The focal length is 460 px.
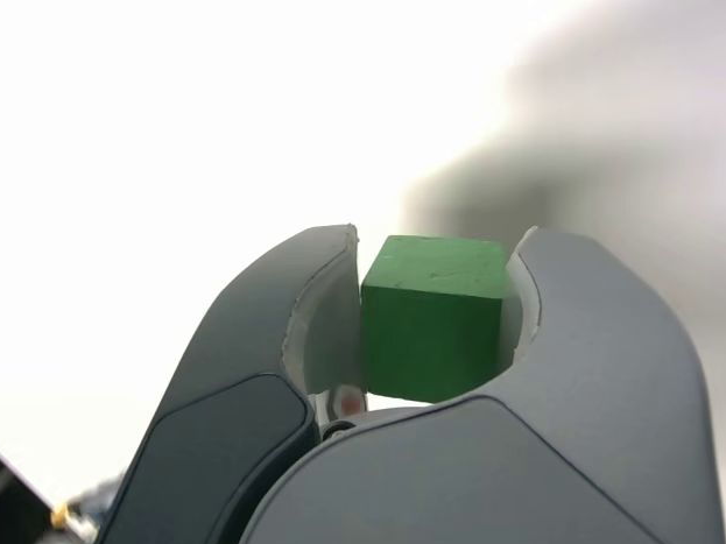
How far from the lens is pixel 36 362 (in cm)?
36.8

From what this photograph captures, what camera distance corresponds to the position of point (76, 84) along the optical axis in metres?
0.24

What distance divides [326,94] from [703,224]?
0.17 metres

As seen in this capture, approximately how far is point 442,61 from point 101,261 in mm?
246

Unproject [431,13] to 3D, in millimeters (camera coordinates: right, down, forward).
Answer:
(27, -102, 178)

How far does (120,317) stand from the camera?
12.63 inches

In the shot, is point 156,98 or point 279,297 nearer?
point 279,297

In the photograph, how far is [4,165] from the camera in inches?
10.90

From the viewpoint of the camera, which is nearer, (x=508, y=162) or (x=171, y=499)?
(x=171, y=499)

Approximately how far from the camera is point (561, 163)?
0.20 metres

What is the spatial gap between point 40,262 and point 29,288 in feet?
0.10

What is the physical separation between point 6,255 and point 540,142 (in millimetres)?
353

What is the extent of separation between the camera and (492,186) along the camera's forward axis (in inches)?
8.19

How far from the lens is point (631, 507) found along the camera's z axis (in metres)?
0.05

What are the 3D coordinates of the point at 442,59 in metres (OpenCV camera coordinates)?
(0.033, -0.087, 0.187)

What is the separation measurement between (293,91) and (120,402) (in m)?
0.30

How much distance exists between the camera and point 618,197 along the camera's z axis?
19.8 centimetres

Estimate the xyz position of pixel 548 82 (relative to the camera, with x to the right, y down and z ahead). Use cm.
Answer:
(7.4, -7.6, 18.2)

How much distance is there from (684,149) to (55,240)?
0.36 m

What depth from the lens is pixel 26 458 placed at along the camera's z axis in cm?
44.4

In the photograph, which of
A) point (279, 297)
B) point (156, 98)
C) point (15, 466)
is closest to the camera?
point (279, 297)

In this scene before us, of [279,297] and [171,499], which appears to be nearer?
[171,499]

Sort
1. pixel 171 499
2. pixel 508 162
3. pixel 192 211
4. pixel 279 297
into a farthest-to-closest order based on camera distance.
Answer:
pixel 192 211, pixel 508 162, pixel 279 297, pixel 171 499
